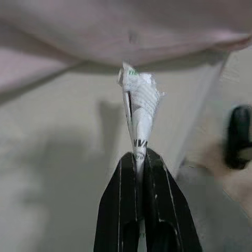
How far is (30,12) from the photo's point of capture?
0.172m

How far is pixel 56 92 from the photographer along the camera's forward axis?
0.210m

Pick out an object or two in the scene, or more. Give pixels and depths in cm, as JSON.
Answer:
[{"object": "crumpled printed wrapper", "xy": [138, 102], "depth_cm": 10.6}, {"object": "pink pillow", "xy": [111, 27], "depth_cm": 19.7}]

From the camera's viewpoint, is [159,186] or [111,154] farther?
[111,154]

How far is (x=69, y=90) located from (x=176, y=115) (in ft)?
0.384

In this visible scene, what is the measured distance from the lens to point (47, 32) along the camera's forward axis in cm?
18.9

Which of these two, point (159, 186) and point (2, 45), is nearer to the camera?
point (159, 186)

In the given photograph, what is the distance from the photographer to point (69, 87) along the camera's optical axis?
0.210m

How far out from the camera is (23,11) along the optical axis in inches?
6.68

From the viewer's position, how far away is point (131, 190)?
0.074 metres

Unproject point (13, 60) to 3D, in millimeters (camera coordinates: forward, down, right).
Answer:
(198, -61, -106)

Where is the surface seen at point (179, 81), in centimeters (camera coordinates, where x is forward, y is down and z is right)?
(22.7, -4.6, 5.6)

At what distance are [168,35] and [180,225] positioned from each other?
0.184 meters

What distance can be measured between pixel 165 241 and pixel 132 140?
0.043m

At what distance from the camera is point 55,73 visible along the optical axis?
0.206m

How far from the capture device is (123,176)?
8.0 centimetres
